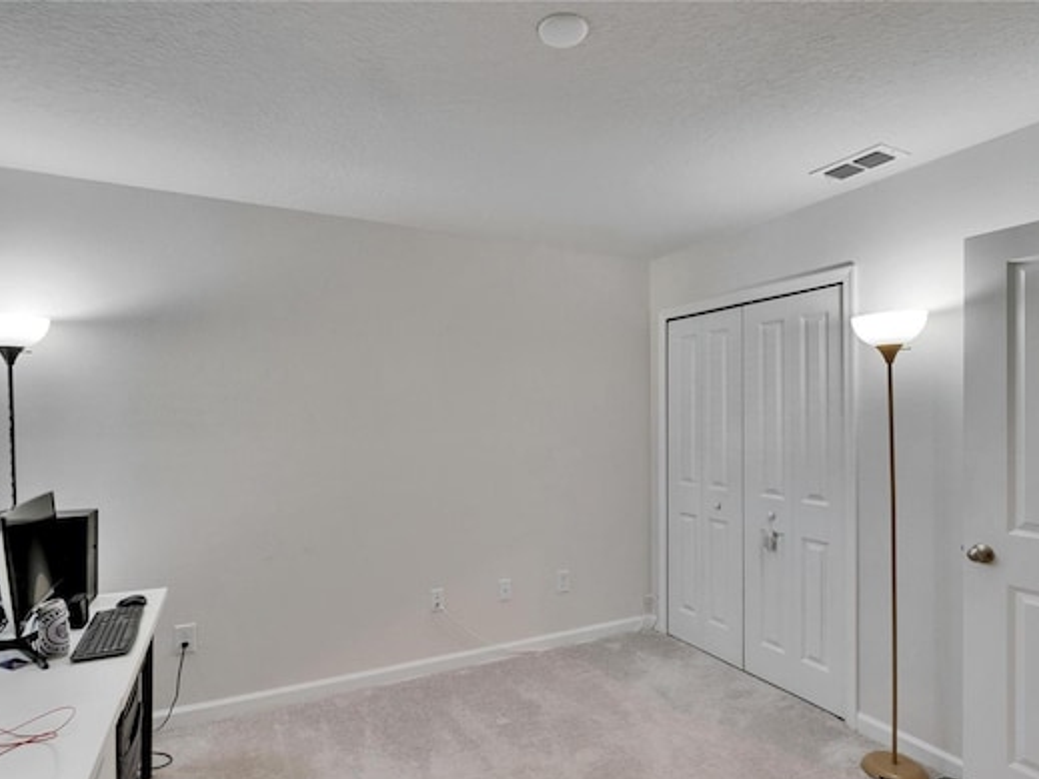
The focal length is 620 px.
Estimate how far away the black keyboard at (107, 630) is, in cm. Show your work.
Edge pixels: (70, 661), (144, 606)
Physical span: about 28.1 cm
Apparent span = sqrt((144 - 70)^2 + (661 - 606)^2) = 92 px
Depth = focal length * physical span / apparent span = 620 * 28.1 / 92 = 189.4 cm
